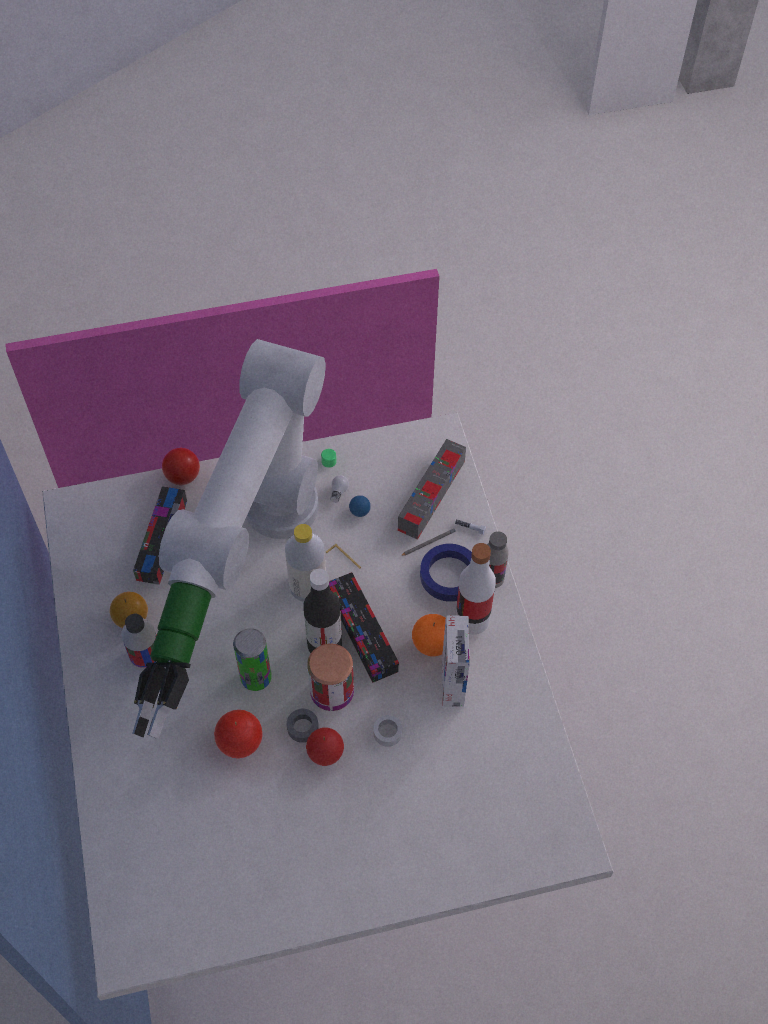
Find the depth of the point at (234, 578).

approximately 2.06 metres

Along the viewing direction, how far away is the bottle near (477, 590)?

approximately 2.07 metres

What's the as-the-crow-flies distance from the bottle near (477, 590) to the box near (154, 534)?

approximately 0.60 metres

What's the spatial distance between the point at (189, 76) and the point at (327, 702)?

approximately 3.00 metres

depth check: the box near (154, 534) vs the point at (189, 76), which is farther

the point at (189, 76)

